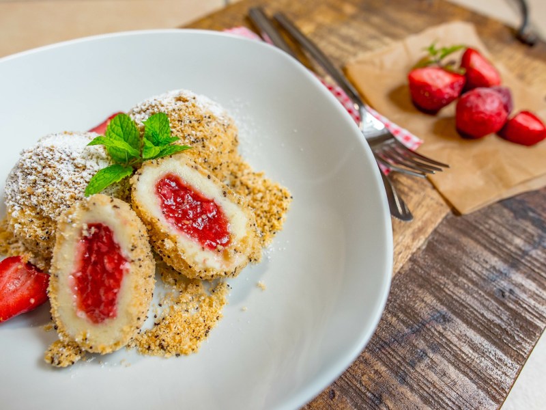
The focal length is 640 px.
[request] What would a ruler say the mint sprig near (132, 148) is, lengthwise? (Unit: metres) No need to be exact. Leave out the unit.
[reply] 0.05
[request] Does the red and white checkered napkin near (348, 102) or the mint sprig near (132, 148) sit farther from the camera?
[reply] red and white checkered napkin
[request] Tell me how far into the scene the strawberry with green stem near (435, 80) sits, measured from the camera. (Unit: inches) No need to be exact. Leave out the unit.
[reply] 14
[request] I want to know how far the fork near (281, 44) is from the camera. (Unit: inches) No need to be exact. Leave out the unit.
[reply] 15
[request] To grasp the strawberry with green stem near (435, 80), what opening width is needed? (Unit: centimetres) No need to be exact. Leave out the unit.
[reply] 3
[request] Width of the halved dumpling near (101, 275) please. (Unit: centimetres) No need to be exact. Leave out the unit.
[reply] 4
